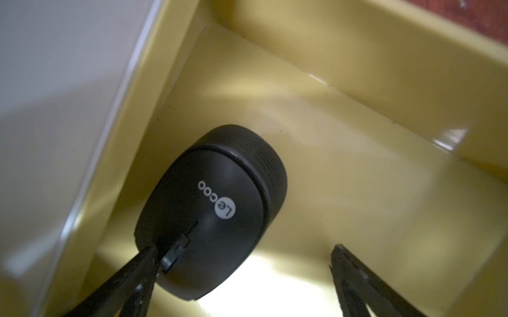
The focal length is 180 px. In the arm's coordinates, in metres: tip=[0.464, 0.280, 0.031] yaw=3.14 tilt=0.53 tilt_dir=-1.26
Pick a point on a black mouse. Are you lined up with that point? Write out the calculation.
Black mouse: pixel (212, 219)
Going straight down, the gripper lands at: (247, 257)
Error right in the picture ≈ -0.016 m
Error up in the picture ≈ 0.021 m
Picture right, in the arm's axes = (cos(yaw), sin(yaw)) = (cos(3.14), sin(3.14)) = (-1.000, 0.002)
Picture up, in the arm's axes = (-sin(yaw), cos(yaw)) = (-0.002, -1.000)
Move = error right × picture right + error up × picture up = -0.016 × (-1.000, 0.002) + 0.021 × (-0.002, -1.000) = (0.016, -0.021) m
Target = tip + move = (0.464, 0.280) + (0.016, -0.021) = (0.480, 0.259) m
Length of the move = √(0.016² + (-0.021)²) = 0.026 m
Lined up (within 0.02 m)? 0.026 ≥ 0.02, so no
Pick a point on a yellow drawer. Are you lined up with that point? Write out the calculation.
Yellow drawer: pixel (385, 192)
Going straight down, the gripper lands at: (247, 257)
Error right in the picture ≈ 0.076 m
Error up in the picture ≈ 0.032 m
Picture right, in the arm's axes = (cos(yaw), sin(yaw)) = (cos(3.14), sin(3.14)) = (-1.000, 0.002)
Picture up, in the arm's axes = (-sin(yaw), cos(yaw)) = (-0.002, -1.000)
Move = error right × picture right + error up × picture up = 0.076 × (-1.000, 0.002) + 0.032 × (-0.002, -1.000) = (-0.076, -0.032) m
Target = tip + move = (0.464, 0.280) + (-0.076, -0.032) = (0.388, 0.248) m
Length of the move = √((-0.076)² + (-0.032)²) = 0.082 m
Lined up (within 0.02 m)? 0.082 ≥ 0.02, so no
